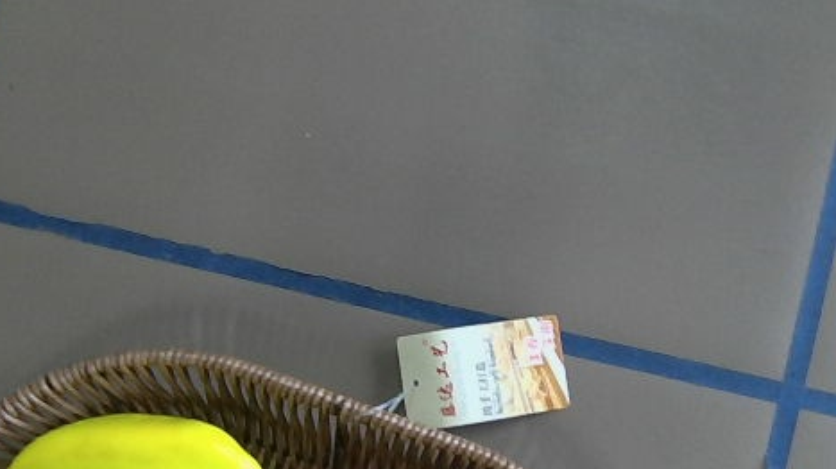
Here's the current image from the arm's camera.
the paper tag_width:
1.6 inches.
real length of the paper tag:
2.8 inches.
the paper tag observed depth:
14.2 inches.
